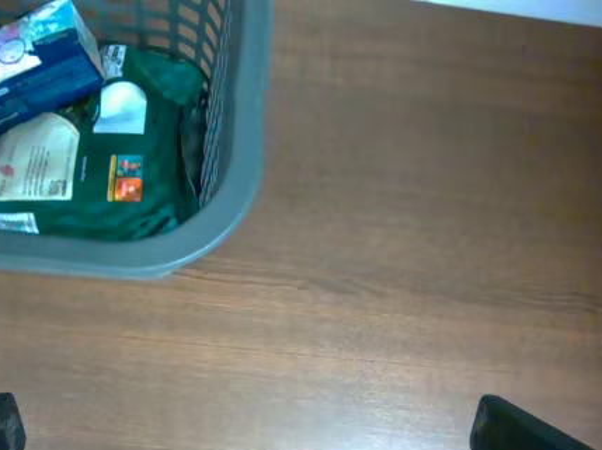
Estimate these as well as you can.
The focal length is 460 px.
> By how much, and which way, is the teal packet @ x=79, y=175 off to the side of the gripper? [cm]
For the teal packet @ x=79, y=175: 14.8cm left.
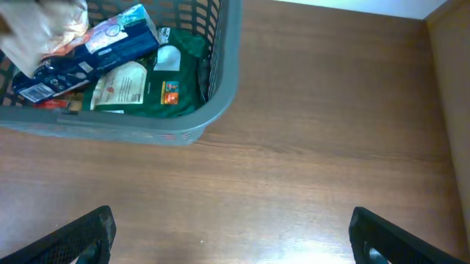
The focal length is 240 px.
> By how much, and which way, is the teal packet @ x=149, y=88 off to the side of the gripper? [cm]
For the teal packet @ x=149, y=88: 14.7cm left.
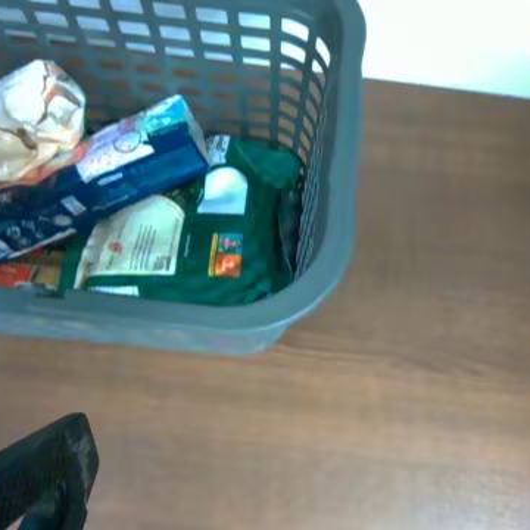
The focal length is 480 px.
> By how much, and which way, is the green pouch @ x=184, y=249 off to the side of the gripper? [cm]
For the green pouch @ x=184, y=249: 13.9cm left.
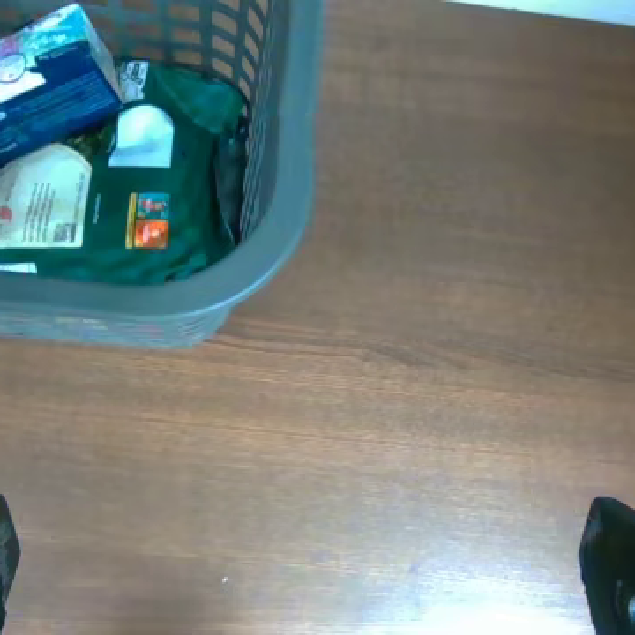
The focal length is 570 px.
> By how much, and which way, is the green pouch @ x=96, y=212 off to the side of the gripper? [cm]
For the green pouch @ x=96, y=212: 14.7cm left.
